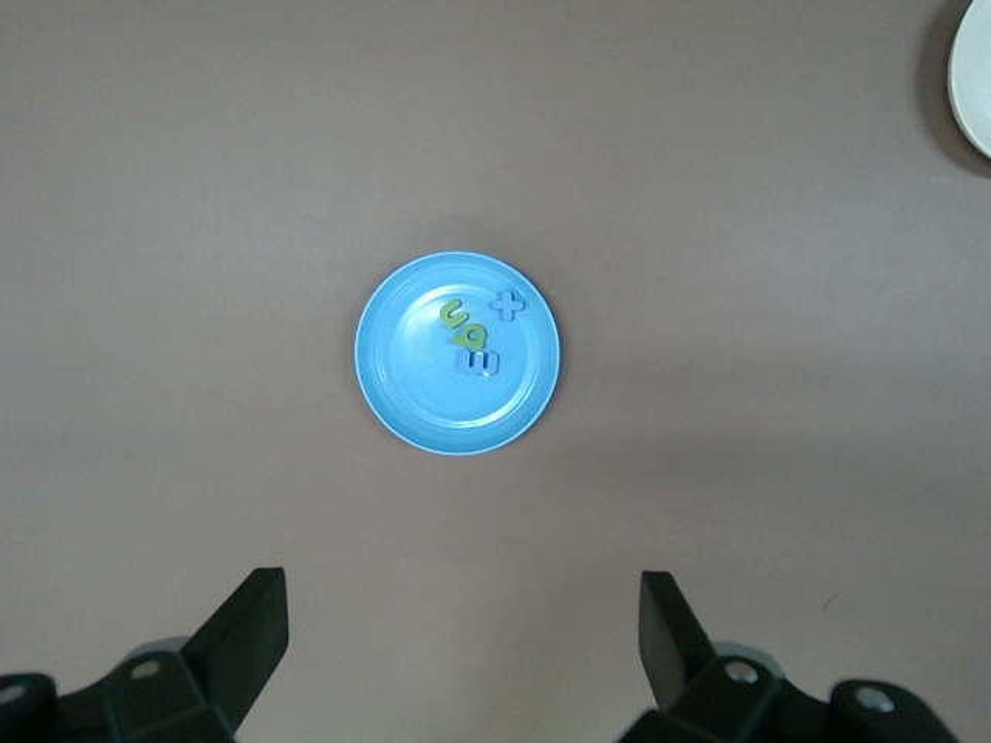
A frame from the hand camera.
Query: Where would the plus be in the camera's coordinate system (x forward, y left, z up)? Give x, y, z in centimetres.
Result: (59.4, -0.7, 7.2)
